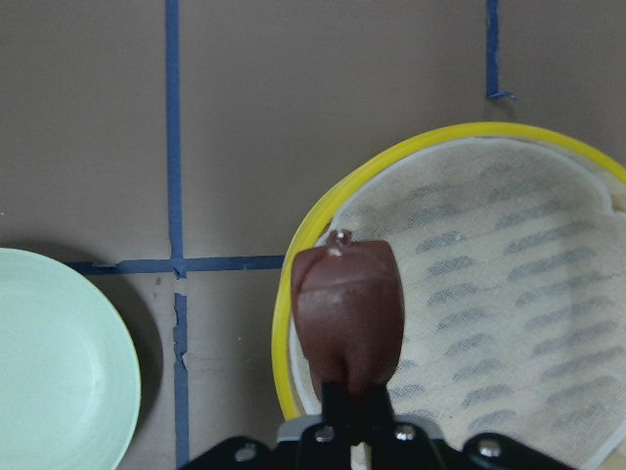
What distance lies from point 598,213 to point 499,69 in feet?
0.448

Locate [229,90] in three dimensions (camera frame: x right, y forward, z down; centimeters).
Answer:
(-6.7, 34.2, -10.9)

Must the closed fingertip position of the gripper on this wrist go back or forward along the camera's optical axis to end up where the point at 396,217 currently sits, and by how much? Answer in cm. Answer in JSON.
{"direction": "forward", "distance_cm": 13.9}

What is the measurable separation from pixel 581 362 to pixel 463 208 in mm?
137

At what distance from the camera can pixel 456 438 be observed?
313 millimetres

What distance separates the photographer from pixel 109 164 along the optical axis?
1.112 ft

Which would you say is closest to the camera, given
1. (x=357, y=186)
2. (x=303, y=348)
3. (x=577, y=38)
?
(x=303, y=348)

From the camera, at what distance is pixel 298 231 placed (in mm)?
321

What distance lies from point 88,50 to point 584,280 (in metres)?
0.393

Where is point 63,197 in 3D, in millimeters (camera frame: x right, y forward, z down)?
(-190, 338, -28)

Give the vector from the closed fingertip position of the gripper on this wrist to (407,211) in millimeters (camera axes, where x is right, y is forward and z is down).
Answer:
(48, 139, -74)

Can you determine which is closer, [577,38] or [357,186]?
[357,186]

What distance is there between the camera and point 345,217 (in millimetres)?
273

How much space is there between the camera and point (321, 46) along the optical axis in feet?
1.133

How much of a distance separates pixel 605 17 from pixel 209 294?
380 millimetres

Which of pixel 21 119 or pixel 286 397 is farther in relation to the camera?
pixel 21 119

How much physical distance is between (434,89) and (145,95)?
22.0cm

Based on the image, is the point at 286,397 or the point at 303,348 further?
the point at 286,397

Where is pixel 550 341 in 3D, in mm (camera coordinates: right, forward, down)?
(164, 318, 75)

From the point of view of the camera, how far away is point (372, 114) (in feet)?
1.143

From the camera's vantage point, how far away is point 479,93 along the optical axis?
352 millimetres

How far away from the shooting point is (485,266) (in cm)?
31.6

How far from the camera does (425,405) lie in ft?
1.033

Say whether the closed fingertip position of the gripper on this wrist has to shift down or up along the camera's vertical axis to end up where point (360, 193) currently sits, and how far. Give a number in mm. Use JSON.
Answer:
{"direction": "up", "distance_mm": 83}

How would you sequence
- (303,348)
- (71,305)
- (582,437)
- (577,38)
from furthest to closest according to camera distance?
(577,38)
(71,305)
(582,437)
(303,348)

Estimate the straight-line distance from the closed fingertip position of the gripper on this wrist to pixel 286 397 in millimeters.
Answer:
122

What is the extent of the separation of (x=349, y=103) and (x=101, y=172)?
0.639ft
